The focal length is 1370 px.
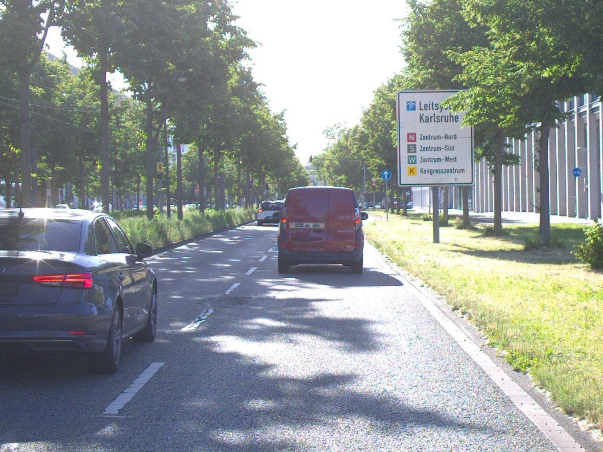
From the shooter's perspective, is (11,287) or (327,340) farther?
(327,340)

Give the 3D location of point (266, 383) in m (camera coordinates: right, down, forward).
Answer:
(-0.28, 1.26, 10.98)

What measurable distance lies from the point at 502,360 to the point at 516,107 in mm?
24313

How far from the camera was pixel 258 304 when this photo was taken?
62.2 ft

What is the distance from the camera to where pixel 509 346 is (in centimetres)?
1323

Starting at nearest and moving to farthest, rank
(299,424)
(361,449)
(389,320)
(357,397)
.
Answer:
(361,449) < (299,424) < (357,397) < (389,320)

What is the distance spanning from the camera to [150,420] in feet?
30.6

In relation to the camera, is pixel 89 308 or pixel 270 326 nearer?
pixel 89 308

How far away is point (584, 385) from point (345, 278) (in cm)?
1547

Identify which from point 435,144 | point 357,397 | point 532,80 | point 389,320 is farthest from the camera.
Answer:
point 435,144

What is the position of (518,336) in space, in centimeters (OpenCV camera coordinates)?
(213, 108, 1342)

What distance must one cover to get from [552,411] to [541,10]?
19.5 m

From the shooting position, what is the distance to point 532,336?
1300cm

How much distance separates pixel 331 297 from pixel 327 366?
26.7 feet

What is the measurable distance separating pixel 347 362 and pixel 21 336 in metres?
3.46

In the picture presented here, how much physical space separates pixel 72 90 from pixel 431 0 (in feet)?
117

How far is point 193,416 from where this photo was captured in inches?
371

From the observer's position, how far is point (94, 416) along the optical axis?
375 inches

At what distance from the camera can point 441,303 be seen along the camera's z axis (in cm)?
1876

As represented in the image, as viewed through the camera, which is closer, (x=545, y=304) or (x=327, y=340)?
(x=327, y=340)

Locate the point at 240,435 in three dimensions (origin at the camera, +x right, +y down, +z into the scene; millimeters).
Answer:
(-386, 1319, 8674)

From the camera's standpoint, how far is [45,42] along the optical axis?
26.0 metres

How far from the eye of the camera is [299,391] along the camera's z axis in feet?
34.6
